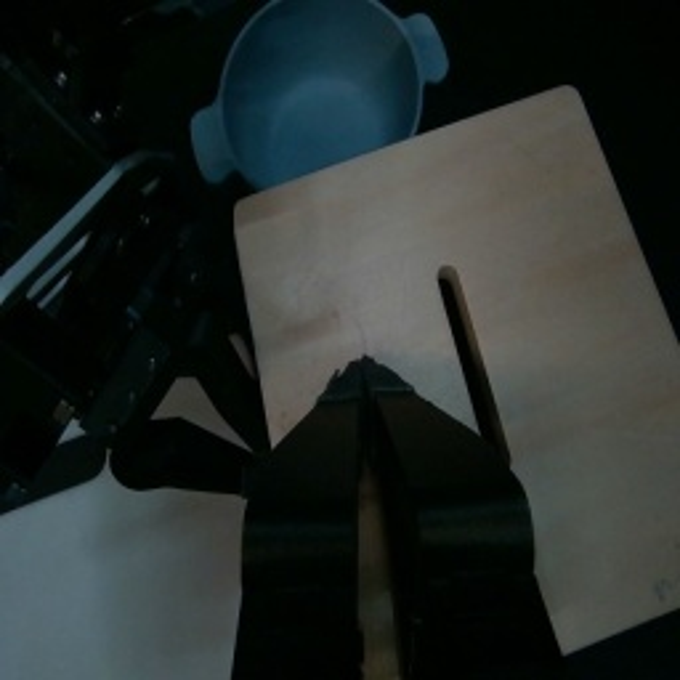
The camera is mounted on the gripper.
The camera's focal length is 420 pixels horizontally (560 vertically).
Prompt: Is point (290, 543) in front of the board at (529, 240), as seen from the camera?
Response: Yes

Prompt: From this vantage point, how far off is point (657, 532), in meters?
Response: Around 0.131 m

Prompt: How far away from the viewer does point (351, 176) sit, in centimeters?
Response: Around 15.7 cm

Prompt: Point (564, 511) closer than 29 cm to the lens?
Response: Yes

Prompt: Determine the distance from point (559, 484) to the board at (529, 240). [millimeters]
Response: Around 64 mm

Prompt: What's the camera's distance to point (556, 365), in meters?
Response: Around 0.141 m

